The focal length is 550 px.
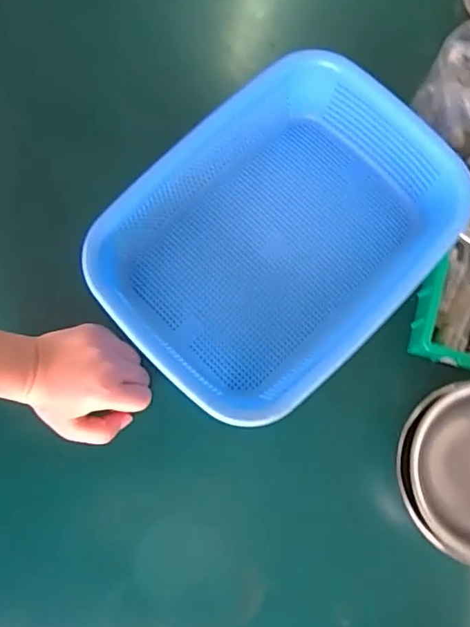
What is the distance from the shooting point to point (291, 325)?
0.50 metres

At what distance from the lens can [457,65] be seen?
18.39 inches

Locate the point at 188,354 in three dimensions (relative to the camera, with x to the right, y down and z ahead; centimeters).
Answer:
(-4.0, 3.5, 47.6)

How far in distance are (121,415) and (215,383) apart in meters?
0.08

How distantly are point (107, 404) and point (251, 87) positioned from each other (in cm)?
28.5

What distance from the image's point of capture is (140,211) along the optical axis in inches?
17.76

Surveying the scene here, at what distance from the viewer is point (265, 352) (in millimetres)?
489

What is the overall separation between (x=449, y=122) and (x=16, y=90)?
0.43 m

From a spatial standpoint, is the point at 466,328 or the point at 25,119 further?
the point at 25,119

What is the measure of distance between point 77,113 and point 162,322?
279 mm

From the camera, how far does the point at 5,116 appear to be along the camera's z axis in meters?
0.58

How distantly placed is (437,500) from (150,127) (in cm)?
46.6

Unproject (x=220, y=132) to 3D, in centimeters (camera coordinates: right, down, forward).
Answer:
(-1.2, -15.4, 46.7)

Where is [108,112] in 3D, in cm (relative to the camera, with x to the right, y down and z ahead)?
(-13.8, -22.0, 60.0)

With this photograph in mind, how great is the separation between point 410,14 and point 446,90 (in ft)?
0.92

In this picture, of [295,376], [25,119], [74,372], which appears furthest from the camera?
[25,119]

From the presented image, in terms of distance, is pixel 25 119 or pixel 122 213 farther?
pixel 25 119

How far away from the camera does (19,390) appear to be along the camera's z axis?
42.7 cm

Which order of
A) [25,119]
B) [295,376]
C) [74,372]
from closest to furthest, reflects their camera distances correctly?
[74,372]
[295,376]
[25,119]

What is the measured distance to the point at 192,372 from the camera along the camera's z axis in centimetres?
46.8

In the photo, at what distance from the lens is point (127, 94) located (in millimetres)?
597

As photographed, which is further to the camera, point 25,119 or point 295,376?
point 25,119

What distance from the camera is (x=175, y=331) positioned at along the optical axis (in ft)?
1.57
